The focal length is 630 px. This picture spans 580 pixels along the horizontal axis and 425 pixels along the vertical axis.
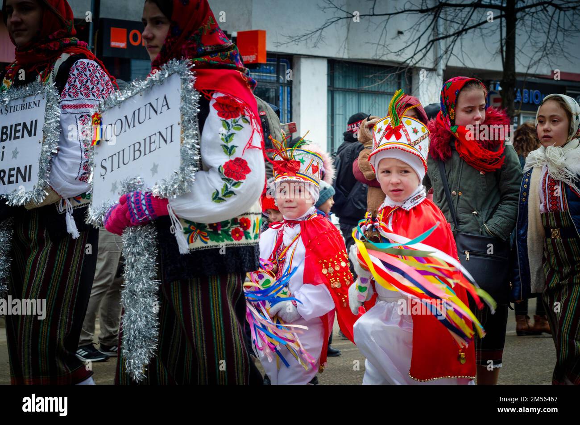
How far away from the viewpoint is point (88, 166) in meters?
3.29

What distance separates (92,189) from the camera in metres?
3.06

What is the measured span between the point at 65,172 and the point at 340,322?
193 centimetres

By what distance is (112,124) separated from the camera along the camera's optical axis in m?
2.98

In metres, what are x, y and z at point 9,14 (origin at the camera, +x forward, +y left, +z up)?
(3.52, 1.57, 1.11)

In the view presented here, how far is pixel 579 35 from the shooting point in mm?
13297

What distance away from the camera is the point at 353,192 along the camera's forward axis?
6.56 m

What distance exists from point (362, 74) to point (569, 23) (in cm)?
447

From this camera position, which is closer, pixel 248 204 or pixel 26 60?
pixel 248 204

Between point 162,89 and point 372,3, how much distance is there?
9909mm

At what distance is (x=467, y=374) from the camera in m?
3.26

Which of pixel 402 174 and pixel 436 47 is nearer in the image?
pixel 402 174

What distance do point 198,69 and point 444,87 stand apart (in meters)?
2.12

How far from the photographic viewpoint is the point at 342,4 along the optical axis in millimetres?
11391

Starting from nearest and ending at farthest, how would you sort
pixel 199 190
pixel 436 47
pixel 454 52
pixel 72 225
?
pixel 199 190, pixel 72 225, pixel 436 47, pixel 454 52

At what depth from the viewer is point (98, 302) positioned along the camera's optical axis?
5508 millimetres

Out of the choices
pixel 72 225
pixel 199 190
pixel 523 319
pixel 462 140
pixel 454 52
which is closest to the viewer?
pixel 199 190

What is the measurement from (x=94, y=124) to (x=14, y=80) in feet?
2.69

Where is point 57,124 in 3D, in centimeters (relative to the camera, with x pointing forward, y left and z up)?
(335, 124, 47)

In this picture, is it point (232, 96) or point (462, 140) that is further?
point (462, 140)

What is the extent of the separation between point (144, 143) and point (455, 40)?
674 cm

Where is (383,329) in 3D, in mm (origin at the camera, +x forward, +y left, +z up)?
(3328, -496, -621)

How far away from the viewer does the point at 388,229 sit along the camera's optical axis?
3355mm
